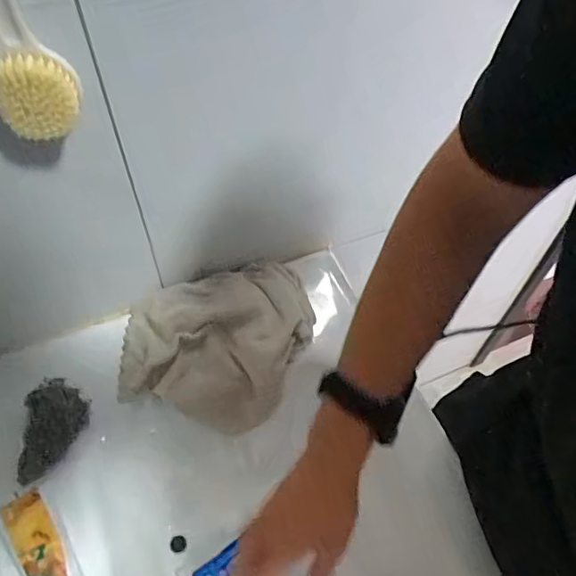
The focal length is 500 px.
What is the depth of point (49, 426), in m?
0.532
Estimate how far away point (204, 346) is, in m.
0.595
